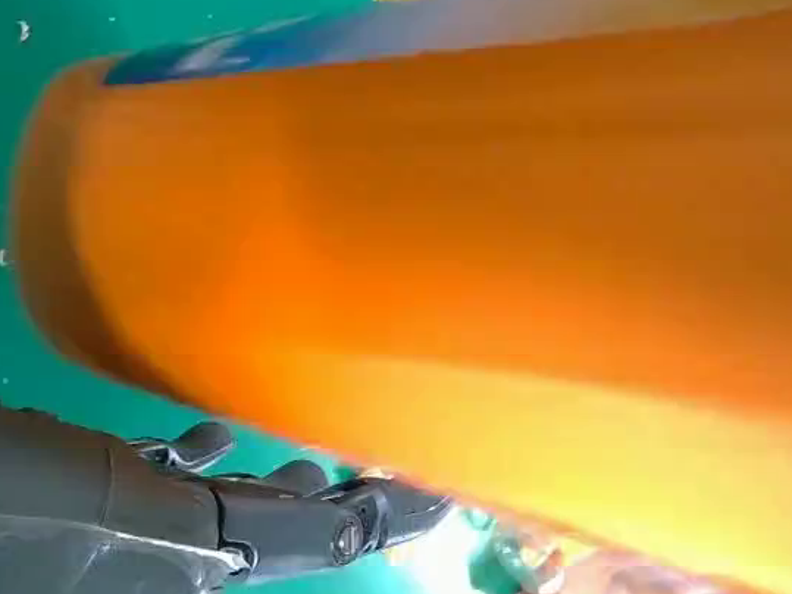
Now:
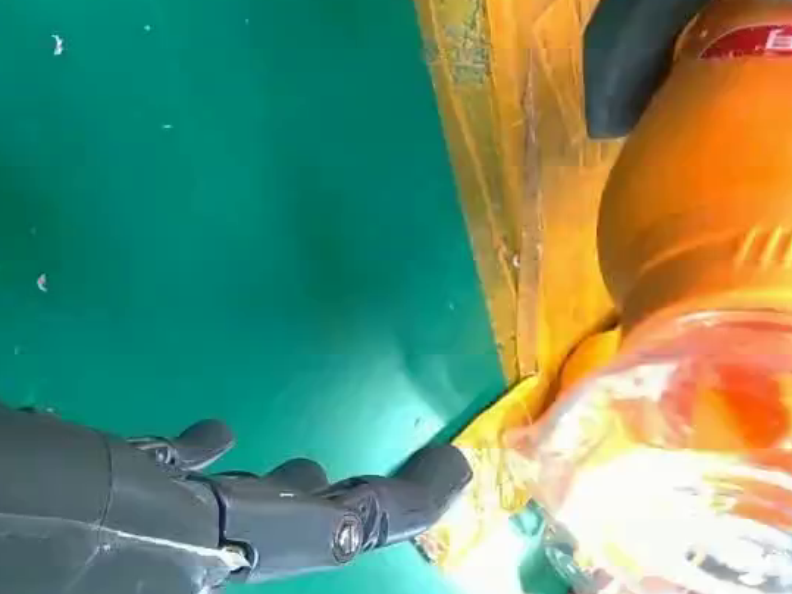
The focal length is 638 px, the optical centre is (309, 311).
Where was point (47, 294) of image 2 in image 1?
[6, 268]
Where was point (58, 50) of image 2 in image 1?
[23, 36]
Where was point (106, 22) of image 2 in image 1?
[72, 13]
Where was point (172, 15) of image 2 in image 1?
[137, 9]
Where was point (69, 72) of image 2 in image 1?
[34, 58]
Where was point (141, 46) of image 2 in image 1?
[106, 37]
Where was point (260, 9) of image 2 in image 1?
[223, 8]
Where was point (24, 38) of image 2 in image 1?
out of view
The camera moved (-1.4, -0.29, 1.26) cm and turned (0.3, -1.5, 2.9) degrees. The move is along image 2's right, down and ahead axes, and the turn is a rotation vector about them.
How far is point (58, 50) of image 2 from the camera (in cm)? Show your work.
In image 1: (23, 36)
Lens distortion: small
Corrected for the turn = (23, 36) rotated by (-0.3, 1.5, -2.9) degrees = (30, 57)
Parallax in x = 30 - 58 = -28 px
Pixels from centre = 30 - 309 = -279 px
Depth = (focal length · move right - pixels from centre · move ahead) / parallax = (638 · (-1.4) - (-279) · 1.26) / (-28) = (-893.2 - (-351.54)) / (-28) = -541.66 / (-28) = 19.3 cm
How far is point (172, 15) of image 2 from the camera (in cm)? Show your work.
In image 1: (137, 9)
Lens distortion: small
Corrected for the turn = (137, 9) rotated by (-0.3, 1.5, -2.9) degrees = (140, 24)
Parallax in x = 140 - 172 = -32 px
Pixels from centre = 140 - 309 = -169 px
Depth = (focal length · move right - pixels from centre · move ahead) / parallax = (638 · (-1.4) - (-169) · 1.26) / (-32) = (-893.2 - (-212.94)) / (-32) = -680.26 / (-32) = 21.3 cm
